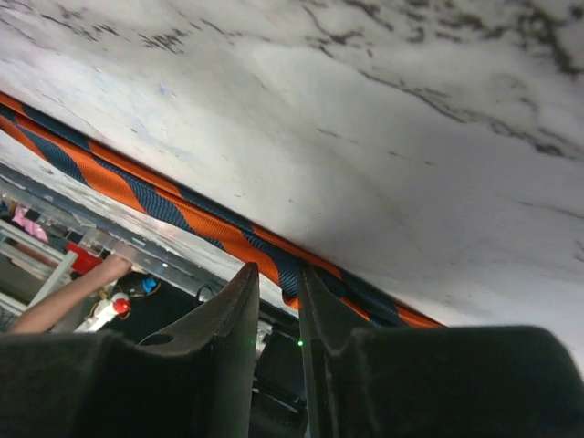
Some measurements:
How far into the scene is the point at x=516, y=406, counting from the camera? Answer in a sentence. -> The point at x=516, y=406 is at a depth of 3.0 centimeters.
In this picture, how far from the camera is the point at x=234, y=213? Answer in a sentence. -> The point at x=234, y=213 appears at a camera distance of 13.6 centimeters.
Please tell me the depth of the point at x=544, y=143 as seen from the camera. Answer in a sentence. -> From the lens, the point at x=544, y=143 is about 4.6 centimeters away.
What's the distance to the point at x=434, y=252 from the camera position? Answer in a sentence. -> The camera depth at the point at x=434, y=252 is 8.9 centimeters.
How far does the camera sit from the point at x=16, y=96? Answer in a sentence. -> From the viewpoint of this photo, the point at x=16, y=96 is 13.1 centimeters away.
Give me the range from the camera to the point at x=317, y=260. Answer in a sentence. -> Looking through the camera, the point at x=317, y=260 is about 13.7 centimeters away.
Is the point at x=568, y=317 out past 20 centimeters from the camera? Yes or no? -> no
